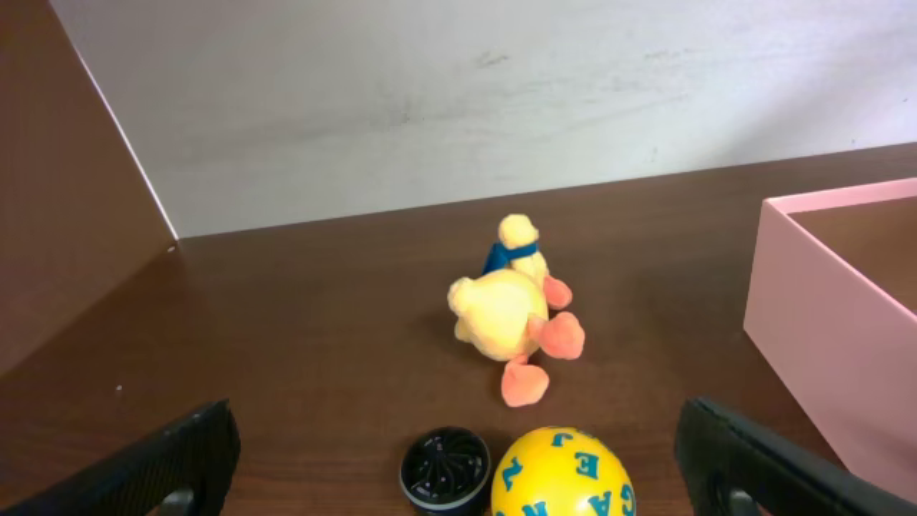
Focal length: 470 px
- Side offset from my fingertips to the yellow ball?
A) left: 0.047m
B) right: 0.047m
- B
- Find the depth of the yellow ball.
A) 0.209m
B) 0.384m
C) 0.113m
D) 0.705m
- A
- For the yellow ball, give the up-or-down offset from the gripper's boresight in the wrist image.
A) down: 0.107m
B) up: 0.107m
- A
